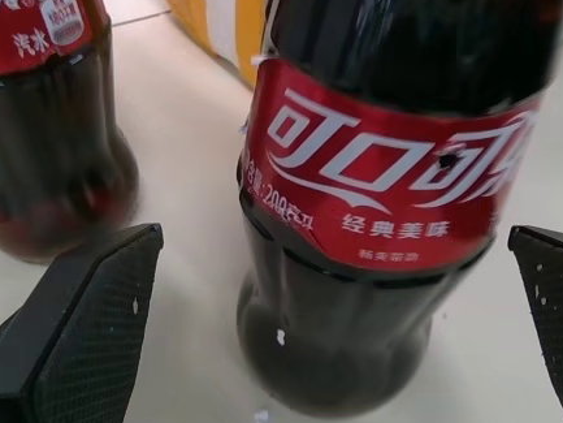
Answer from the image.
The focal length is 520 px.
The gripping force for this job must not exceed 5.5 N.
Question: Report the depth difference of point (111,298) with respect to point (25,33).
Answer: -42 mm

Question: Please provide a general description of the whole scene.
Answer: Two bottles of dark liquid with red labels bearing white Chinese characters are seen on a pale surface, one of them between two black gripper fingers and the other at the left. Part of a yellow and white object is visible in the background at the top.

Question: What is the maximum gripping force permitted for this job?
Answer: The maximum permitted gripping force is 5.5 N.

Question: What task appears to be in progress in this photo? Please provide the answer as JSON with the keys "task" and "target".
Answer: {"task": "positioning the gripper to grasp a bottle", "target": "the bottle between the gripper fingers"}

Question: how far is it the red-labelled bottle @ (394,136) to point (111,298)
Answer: 49 mm

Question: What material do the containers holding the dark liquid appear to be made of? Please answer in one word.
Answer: Plastic

